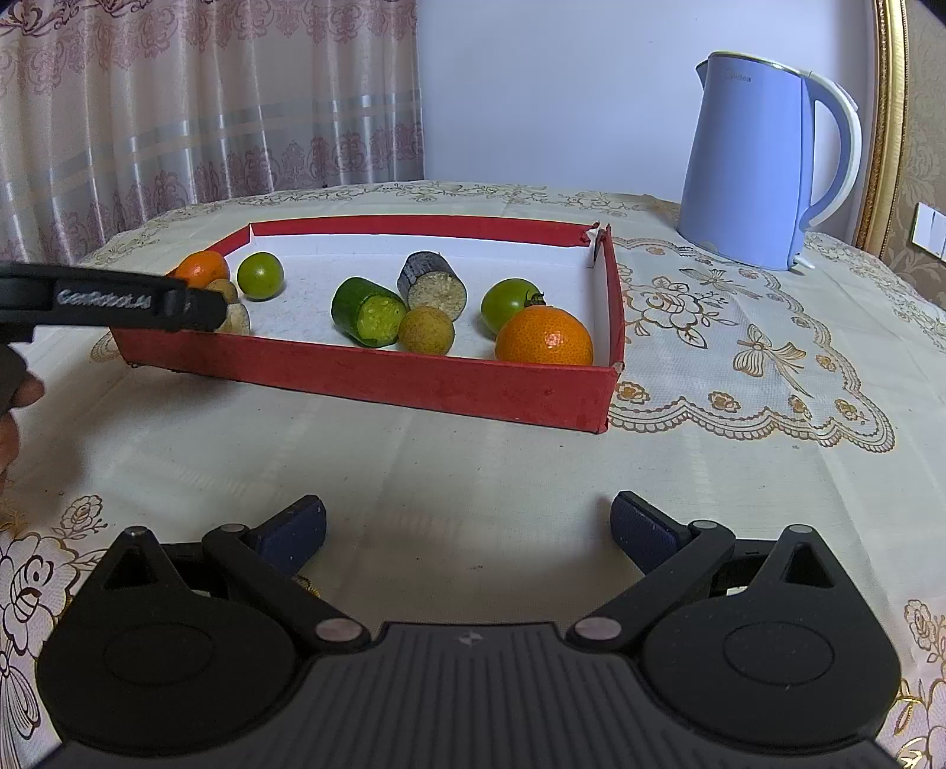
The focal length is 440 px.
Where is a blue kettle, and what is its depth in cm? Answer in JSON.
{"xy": [747, 206], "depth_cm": 36.1}
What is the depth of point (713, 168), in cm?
37.0
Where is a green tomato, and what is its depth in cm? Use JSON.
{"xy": [261, 271], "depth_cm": 27.9}
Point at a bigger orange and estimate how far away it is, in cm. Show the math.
Location: (537, 335)
Edges: (499, 331), (589, 336)
Size in pixels = sqrt((589 - 499)^2 + (336 - 331)^2) = 90 px
True size ≈ 3.9 cm
Depth = focal length * true size / size in pixels = 440 * 3.9 / 90 = 19.1 cm
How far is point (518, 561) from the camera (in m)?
0.142
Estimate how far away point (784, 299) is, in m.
0.321
